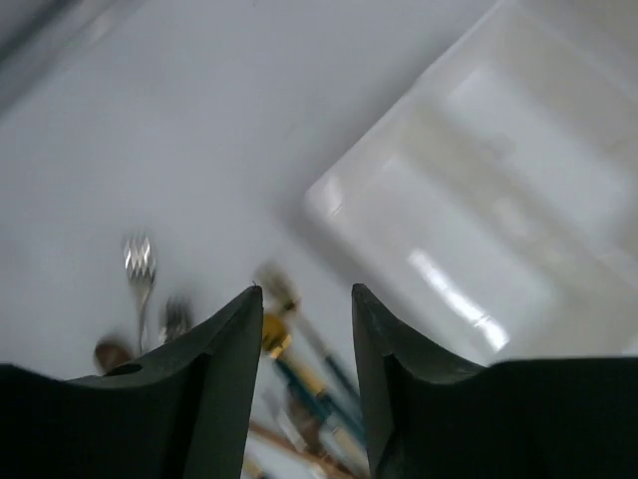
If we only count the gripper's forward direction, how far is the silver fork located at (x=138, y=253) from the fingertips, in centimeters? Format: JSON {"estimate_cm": 18.1}
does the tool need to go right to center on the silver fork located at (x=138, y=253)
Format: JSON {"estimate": false}
